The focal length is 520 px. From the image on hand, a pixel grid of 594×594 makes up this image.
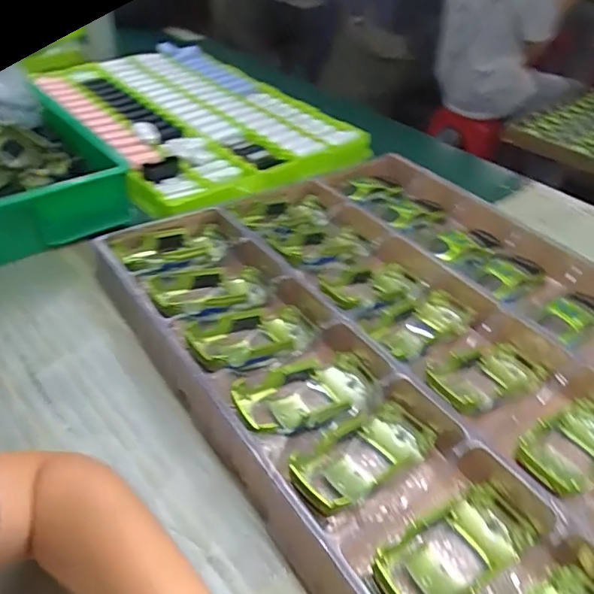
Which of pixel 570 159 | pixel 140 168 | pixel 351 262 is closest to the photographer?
pixel 351 262

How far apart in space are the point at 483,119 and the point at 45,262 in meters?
1.81

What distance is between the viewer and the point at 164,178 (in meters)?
0.74

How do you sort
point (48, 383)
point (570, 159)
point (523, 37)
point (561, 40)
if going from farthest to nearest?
point (561, 40) → point (523, 37) → point (570, 159) → point (48, 383)

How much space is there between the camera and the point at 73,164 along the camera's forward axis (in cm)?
64.8

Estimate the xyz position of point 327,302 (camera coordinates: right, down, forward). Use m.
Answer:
(0.029, 0.005, 0.496)

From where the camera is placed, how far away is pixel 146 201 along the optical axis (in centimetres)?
69.7

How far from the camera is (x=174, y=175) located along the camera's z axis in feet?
2.47

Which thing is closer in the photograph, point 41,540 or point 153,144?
point 41,540

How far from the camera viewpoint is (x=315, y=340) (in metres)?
0.53

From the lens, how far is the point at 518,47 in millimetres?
1718

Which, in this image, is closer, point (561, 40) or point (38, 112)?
point (38, 112)

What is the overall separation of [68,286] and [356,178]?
403 mm

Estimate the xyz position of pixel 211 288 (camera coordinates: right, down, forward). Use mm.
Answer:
(-92, -9, 564)

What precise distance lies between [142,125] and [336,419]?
0.61 m

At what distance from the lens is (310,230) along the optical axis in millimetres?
665

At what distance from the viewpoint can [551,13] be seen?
1708mm

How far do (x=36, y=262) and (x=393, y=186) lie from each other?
18.56 inches

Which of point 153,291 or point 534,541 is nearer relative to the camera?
point 534,541

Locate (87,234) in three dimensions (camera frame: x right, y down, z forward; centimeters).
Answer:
(-25.5, -7.6, 63.9)

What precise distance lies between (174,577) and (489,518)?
0.825 feet

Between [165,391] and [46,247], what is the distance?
0.27 m

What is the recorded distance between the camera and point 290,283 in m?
0.53
